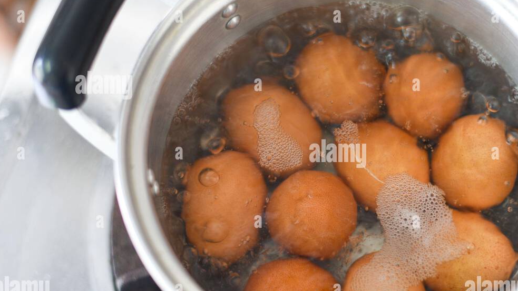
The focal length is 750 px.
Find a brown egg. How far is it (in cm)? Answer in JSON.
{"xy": [223, 204], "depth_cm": 39.7}
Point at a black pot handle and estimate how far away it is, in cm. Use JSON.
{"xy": [85, 21], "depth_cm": 34.5}
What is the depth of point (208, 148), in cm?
41.8
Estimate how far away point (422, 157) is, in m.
0.416
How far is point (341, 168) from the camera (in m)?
0.422
